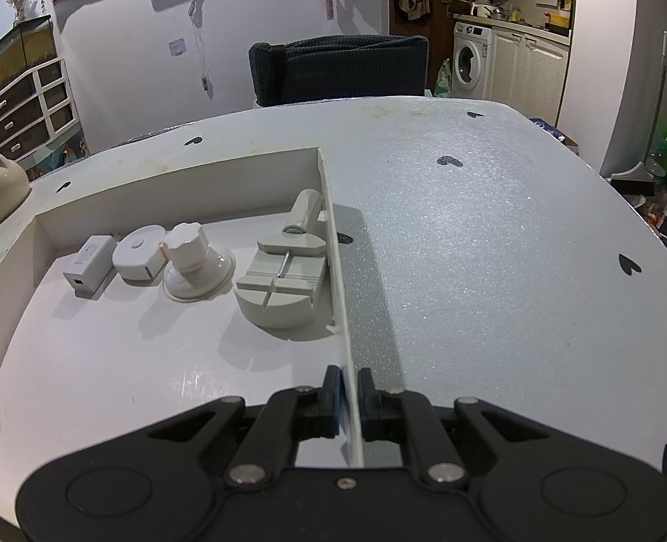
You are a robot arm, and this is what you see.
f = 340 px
Of the charger @ (89, 272) and the white tray @ (114, 354), the camera is farther from the charger.
Depth comparison of the spot at (489, 344) and the spot at (392, 132): the farther is the spot at (392, 132).
From the viewpoint of this photo, the spot at (148, 492) is 4 centimetres away.
The camera is separated from the spot at (241, 306) by 19 centimetres.
The direct distance between the charger @ (89, 272) and the white tray @ (114, 354) works out to 8 centimetres.
Between the spot at (384, 159) and the spot at (379, 314), the lens is nearest to the spot at (379, 314).
The estimated depth of the spot at (532, 411) from the camera is 14 centimetres.
